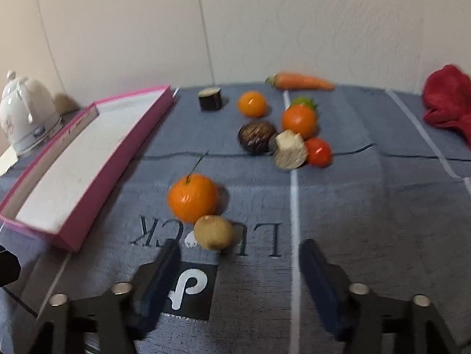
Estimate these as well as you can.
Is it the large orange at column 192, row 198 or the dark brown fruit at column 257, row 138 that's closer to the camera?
large orange
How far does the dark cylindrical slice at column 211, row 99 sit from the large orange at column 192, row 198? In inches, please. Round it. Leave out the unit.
8
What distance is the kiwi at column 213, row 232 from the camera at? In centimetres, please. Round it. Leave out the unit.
15
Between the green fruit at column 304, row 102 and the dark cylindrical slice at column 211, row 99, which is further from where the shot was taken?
dark cylindrical slice
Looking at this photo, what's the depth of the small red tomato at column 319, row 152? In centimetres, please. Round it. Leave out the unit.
20
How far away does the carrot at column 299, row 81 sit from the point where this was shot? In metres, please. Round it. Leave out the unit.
0.34
